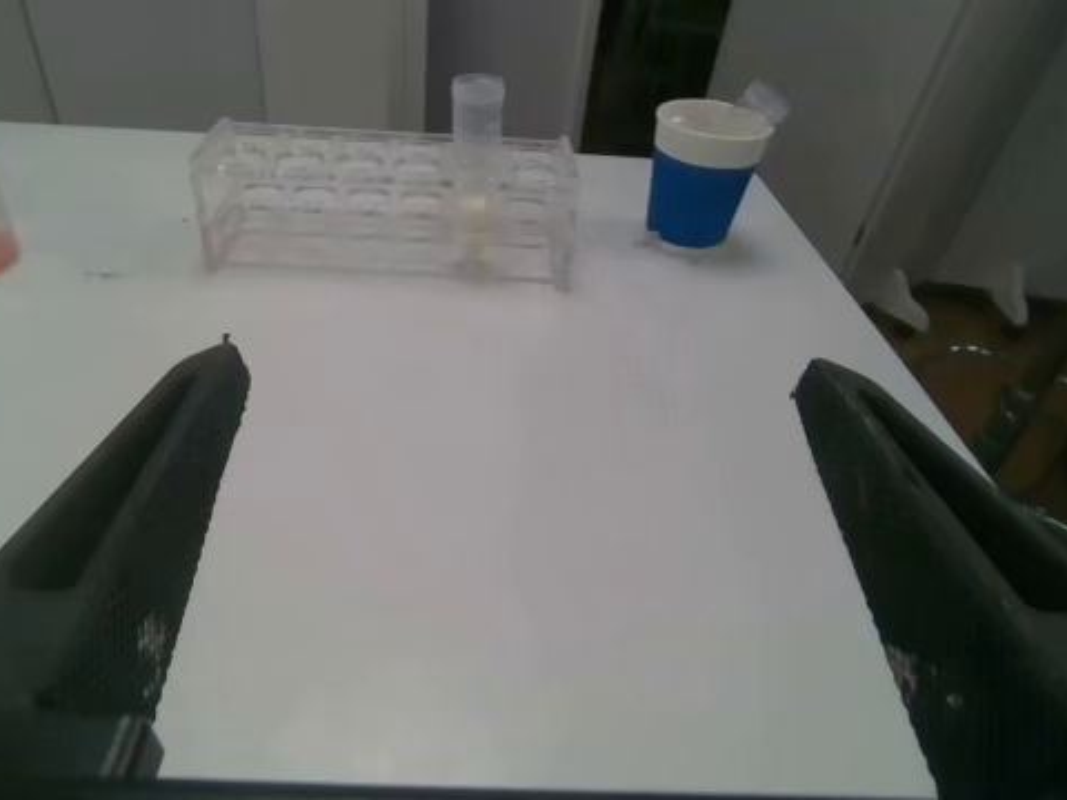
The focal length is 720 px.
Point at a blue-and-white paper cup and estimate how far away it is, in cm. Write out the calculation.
Pixel: (712, 134)
Endpoints: (703, 247), (716, 101)
Size in pixels = √((716 - 703)² + (247 - 101)²) = 147 px
True size ≈ 10.2 cm
Depth = focal length · true size / size in pixels = 720 · 10.2 / 147 = 50.0 cm
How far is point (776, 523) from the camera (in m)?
0.331
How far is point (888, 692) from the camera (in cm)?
27.0
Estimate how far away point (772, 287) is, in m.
0.491
